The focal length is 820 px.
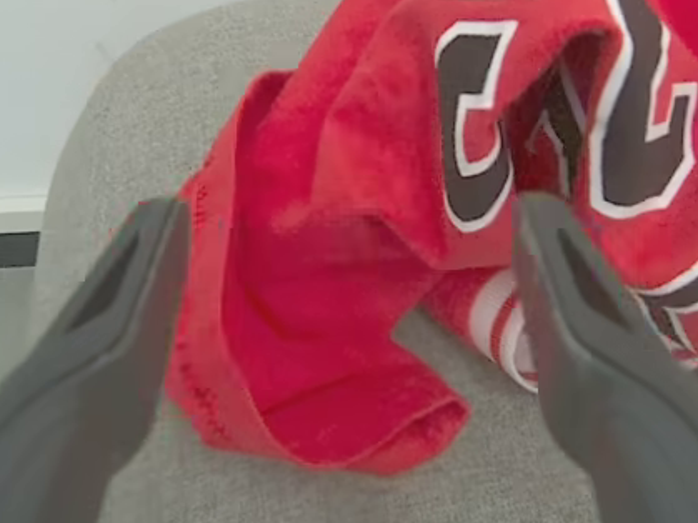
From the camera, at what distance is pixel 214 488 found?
0.197m

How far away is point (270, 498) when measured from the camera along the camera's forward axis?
0.629 ft

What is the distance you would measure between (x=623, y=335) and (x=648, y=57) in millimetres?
73

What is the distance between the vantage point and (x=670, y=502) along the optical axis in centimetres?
7.0

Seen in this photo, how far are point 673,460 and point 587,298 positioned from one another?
24 millimetres

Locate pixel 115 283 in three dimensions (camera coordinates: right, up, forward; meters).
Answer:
(-0.027, -0.002, 0.097)

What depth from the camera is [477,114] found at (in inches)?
5.44

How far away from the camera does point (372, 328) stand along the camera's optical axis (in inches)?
7.14

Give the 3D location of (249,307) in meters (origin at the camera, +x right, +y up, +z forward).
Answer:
(-0.021, -0.009, 0.177)

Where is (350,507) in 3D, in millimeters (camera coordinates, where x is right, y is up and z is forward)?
(1, -55, 186)

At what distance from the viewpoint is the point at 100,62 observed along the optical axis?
51.5 cm

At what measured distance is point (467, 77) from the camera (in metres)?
0.138

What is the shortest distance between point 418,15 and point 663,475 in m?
0.097

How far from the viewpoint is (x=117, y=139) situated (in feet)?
0.962

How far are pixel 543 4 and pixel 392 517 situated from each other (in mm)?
114

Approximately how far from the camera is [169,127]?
285 millimetres

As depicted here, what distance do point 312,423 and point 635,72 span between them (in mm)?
99
